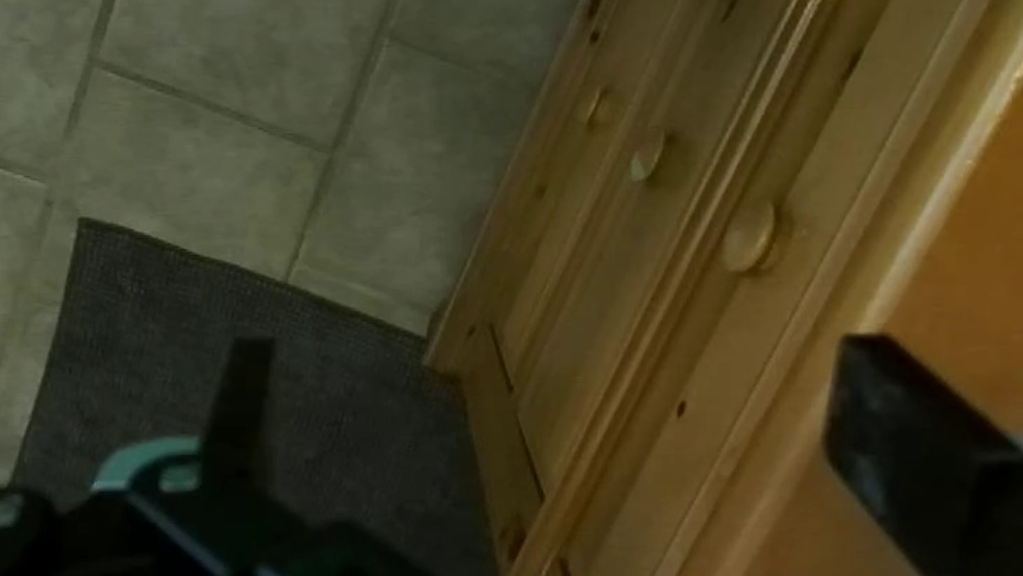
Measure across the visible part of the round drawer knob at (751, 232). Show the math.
True size ≈ 4.1 cm
Opposite edges: (738, 273), (762, 202)
Size in pixels = √((762 − 738)² + (273 − 202)²) = 75 px
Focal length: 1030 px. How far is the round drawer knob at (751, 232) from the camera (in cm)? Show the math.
Depth = focal length × true size / size in pixels = 1030 × 4.1 / 75 = 56.3 cm
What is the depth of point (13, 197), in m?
1.251
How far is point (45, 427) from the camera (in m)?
1.315
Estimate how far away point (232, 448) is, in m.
0.127
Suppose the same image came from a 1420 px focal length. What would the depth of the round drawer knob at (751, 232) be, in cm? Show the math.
Depth = focal length × true size / size in pixels = 1420 × 4.1 / 75 = 77.6 cm
